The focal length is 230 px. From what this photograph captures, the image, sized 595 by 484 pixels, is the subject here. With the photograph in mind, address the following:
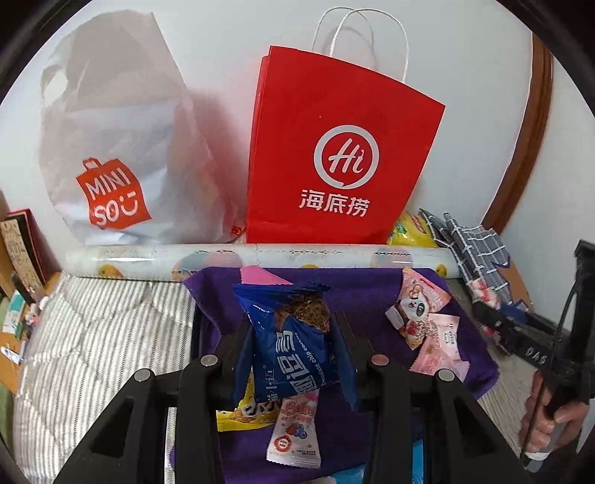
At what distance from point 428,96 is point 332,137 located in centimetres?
14.2

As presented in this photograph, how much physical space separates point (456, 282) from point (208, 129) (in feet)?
1.690

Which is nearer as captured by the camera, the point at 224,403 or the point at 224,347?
the point at 224,403

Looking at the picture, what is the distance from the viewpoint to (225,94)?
0.257 m

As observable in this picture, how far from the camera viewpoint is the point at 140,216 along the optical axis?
0.696 feet

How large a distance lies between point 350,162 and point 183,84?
0.220m

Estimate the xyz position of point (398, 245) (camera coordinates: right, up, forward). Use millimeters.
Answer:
(164, 20, 331)

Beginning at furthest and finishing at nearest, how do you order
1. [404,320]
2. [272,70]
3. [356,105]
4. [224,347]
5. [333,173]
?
[333,173] → [404,320] → [356,105] → [272,70] → [224,347]

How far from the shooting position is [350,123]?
8.82 inches

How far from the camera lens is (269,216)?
0.295 m

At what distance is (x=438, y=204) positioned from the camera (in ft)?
1.511

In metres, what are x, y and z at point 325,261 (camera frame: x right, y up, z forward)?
(0.038, -0.004, 0.275)

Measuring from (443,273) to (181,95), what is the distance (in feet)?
1.502

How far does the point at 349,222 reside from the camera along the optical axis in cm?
31.3

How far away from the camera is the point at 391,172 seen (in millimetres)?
268

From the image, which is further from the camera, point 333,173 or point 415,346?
point 333,173

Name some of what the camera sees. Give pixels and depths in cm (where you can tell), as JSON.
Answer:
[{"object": "blue chocolate-chip cookie packet", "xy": [294, 343], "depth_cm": 10.0}, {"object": "purple cloth", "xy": [357, 294], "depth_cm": 28.1}, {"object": "yellow packet", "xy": [238, 413]}, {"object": "white Miniso bag", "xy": [112, 149], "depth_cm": 14.9}, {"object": "red paper bag", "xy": [335, 149], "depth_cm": 24.5}, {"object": "pink-and-white snack packet", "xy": [296, 432], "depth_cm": 12.1}]

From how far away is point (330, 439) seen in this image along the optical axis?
5.76 inches
